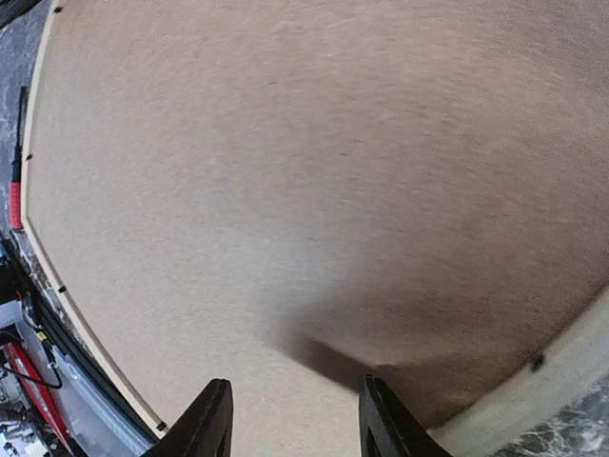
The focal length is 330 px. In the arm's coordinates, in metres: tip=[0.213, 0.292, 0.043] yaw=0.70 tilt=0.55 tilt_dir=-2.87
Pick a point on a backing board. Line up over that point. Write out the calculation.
Backing board: at (286, 190)
Going straight down, the gripper lands at: (324, 361)
Gap right in the image ≈ -0.016 m
Gap up in the image ≈ 0.060 m
Image right, in the arm's axes = (cos(yaw), sin(yaw)) = (cos(0.70), sin(0.70)) = (0.765, 0.644)
Image up, in the arm's axes = (-sin(yaw), cos(yaw)) = (-0.644, 0.765)
Move = gap right × image right + gap up × image up = -0.016 × (0.765, 0.644) + 0.060 × (-0.644, 0.765) = (-0.051, 0.036) m
New position = tip + move = (0.213, 0.292) + (-0.051, 0.036) = (0.162, 0.328) m
Distance to move = √((-0.051)² + 0.036²) = 0.062 m
Lined up before moving (within 0.02 m)? 0.062 ≥ 0.02, so no
